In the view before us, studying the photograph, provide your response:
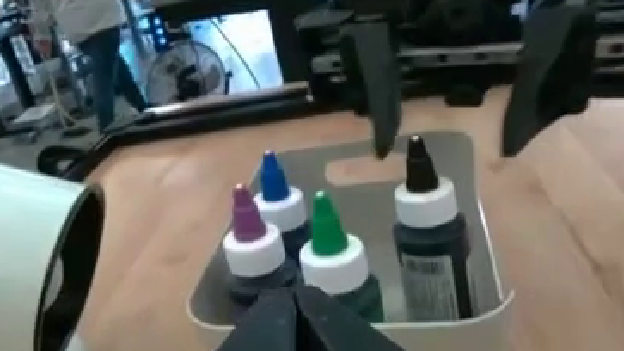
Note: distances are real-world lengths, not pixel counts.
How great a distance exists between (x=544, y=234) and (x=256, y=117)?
433mm

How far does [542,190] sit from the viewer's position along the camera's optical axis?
45.7cm

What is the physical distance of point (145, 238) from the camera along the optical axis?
1.647ft

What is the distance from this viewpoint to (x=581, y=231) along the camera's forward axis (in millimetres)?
396

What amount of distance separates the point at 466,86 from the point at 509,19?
0.140 feet

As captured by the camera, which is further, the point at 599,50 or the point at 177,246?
the point at 177,246

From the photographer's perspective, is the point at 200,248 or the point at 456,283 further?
the point at 200,248

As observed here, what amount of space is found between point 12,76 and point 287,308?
5094 millimetres

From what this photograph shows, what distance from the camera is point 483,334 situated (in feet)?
0.721

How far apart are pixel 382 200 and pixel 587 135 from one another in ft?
0.779

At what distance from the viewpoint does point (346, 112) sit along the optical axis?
0.718 metres

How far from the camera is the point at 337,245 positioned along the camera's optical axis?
0.765ft

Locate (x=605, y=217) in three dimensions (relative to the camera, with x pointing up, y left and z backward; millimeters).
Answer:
(-29, -197, -407)

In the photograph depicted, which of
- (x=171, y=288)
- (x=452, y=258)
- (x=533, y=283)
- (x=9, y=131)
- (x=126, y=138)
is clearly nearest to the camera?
(x=452, y=258)

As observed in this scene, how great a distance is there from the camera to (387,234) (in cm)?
41.0

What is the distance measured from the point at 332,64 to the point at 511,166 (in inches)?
9.06

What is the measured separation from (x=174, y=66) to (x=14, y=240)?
3481mm

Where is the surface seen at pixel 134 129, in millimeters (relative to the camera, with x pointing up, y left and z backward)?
(66, 257, -785)

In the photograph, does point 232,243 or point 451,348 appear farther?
point 232,243

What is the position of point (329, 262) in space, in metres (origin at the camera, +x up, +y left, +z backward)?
(-0.036, -0.006, -0.230)

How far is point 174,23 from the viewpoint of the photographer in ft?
4.253

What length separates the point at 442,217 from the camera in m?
0.252

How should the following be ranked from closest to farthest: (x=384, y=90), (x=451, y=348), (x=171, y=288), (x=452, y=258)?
1. (x=451, y=348)
2. (x=452, y=258)
3. (x=384, y=90)
4. (x=171, y=288)
